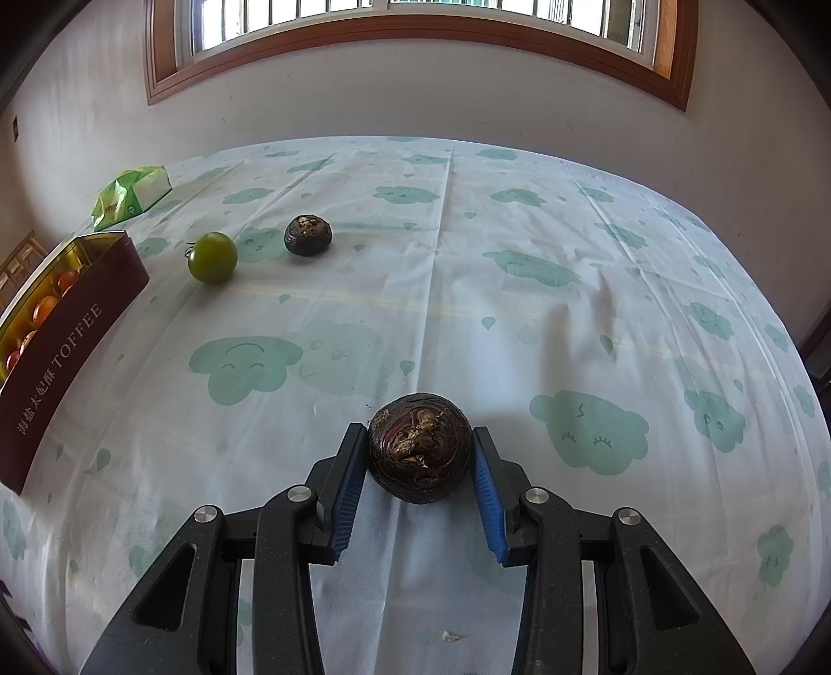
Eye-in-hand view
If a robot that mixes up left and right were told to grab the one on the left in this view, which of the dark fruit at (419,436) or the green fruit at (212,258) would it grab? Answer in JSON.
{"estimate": "the dark fruit"}

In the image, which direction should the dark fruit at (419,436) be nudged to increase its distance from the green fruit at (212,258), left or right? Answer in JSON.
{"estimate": "right"}

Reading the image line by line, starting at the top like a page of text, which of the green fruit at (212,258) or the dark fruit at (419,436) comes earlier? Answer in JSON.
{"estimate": "the green fruit"}

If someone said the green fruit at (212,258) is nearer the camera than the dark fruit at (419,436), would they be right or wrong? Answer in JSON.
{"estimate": "wrong"}

